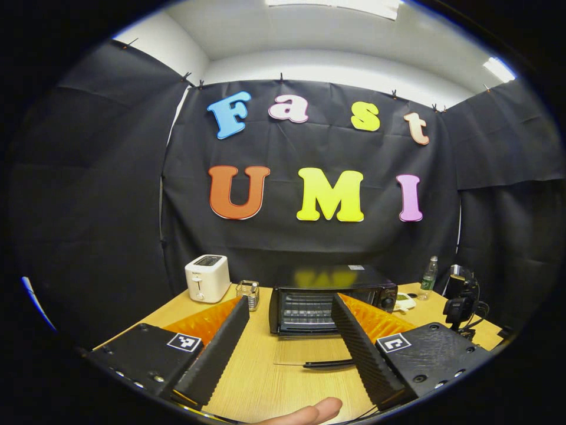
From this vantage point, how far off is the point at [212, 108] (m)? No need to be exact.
0.86 meters
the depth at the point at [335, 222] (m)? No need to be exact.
0.82 meters
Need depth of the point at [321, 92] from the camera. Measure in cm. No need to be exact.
85 centimeters
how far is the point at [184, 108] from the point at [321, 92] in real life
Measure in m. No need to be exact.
0.78 meters
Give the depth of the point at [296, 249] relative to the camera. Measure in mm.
824 millimeters
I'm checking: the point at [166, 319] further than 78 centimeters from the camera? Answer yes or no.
no
